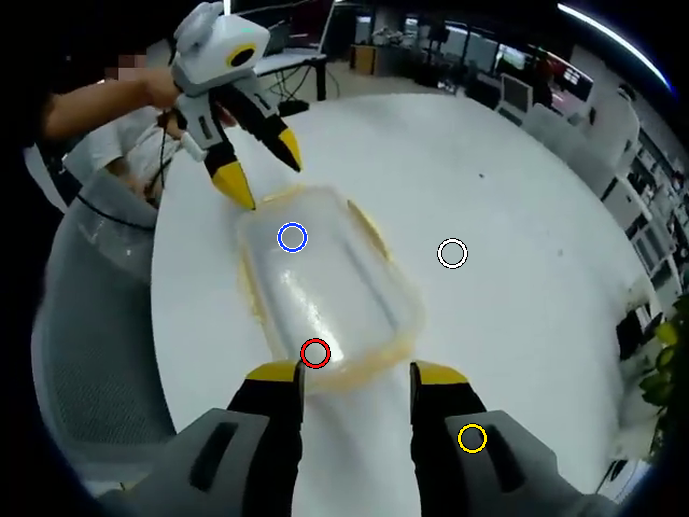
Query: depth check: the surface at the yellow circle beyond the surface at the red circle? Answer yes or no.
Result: no
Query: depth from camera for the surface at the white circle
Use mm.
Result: 265
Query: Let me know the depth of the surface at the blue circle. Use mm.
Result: 273
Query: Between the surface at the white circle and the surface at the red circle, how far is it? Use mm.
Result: 196
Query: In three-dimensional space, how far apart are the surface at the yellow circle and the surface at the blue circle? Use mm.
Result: 267
